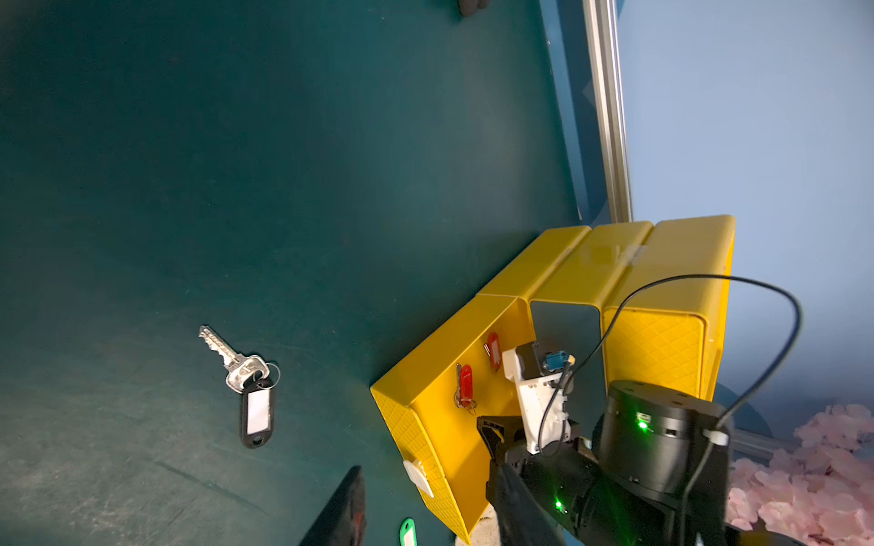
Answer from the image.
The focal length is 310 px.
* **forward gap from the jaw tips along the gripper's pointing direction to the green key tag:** 0.126m
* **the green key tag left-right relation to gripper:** left
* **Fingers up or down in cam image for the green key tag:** down
